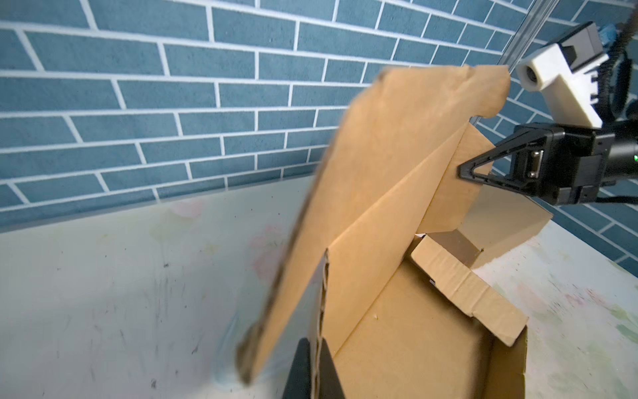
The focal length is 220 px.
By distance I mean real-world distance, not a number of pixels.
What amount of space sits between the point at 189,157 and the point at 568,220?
3.063ft

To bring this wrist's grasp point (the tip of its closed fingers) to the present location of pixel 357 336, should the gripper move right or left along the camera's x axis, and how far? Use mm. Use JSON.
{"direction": "right", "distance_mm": 59}

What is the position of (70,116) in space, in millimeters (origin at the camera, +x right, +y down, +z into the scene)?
(-310, -124, 290)

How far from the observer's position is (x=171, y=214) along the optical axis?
374 mm

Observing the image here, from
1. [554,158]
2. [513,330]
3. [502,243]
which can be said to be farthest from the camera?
[502,243]

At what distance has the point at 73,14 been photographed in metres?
0.240

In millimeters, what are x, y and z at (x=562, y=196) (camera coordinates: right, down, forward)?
(253, -21, 224)

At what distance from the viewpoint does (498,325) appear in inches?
10.78

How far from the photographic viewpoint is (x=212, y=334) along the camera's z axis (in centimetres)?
26.8

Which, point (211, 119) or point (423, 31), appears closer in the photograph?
point (211, 119)

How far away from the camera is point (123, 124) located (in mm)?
322

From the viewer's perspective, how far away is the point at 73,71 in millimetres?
267

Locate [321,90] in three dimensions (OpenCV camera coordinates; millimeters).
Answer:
(21, -229, 432)

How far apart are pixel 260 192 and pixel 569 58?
42.5 centimetres

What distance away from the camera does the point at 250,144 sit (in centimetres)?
43.6

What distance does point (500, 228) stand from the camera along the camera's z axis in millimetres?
417

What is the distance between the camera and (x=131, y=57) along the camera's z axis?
0.281 m

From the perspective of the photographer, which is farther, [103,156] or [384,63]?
[384,63]

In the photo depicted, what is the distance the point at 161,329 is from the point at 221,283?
0.080 m

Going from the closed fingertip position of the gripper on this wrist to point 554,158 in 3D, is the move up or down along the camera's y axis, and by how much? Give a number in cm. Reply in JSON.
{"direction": "up", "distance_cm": 11.0}

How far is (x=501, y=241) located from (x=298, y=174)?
42.1cm

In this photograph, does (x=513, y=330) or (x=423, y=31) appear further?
(x=423, y=31)

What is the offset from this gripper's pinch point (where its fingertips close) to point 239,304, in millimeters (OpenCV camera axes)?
(-93, 56, 202)

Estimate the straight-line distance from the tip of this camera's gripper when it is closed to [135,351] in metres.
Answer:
0.256

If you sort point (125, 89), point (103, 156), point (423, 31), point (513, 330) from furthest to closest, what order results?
point (423, 31) > point (103, 156) > point (125, 89) > point (513, 330)

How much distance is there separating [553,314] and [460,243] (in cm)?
18.2

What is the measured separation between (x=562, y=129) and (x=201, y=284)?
0.445 m
